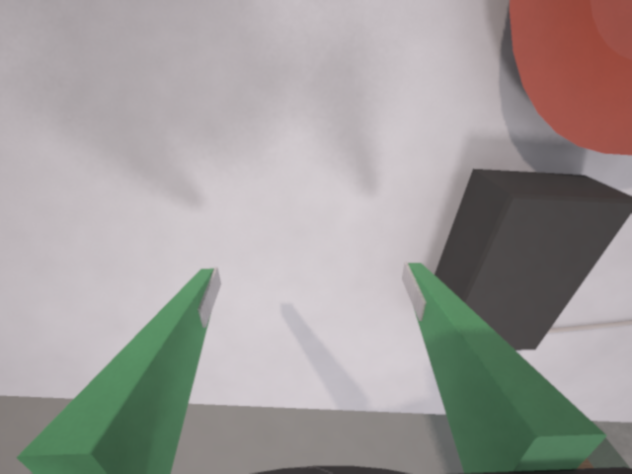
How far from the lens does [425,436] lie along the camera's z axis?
596mm

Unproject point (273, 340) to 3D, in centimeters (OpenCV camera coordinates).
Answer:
(-2.5, 6.1, 18.2)

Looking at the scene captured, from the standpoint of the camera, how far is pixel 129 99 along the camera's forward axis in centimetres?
10.9

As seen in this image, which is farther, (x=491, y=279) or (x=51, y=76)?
(x=491, y=279)

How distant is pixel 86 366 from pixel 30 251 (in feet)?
0.271

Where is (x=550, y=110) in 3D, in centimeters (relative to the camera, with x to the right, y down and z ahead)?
(8.3, -4.5, 10.9)

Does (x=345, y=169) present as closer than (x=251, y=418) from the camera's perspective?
Yes

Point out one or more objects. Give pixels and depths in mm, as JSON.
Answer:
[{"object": "block", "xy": [527, 246], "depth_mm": 123}]

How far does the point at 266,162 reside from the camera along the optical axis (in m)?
0.125

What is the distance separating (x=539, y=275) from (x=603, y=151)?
0.174ft

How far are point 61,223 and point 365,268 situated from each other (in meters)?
0.138

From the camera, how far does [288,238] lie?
14.5 cm

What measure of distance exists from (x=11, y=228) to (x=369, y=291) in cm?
16.6

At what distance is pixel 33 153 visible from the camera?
116mm

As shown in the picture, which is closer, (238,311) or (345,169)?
(345,169)

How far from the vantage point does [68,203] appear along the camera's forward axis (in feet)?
0.418

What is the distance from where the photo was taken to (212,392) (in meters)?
0.205

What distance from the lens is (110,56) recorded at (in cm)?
10.2
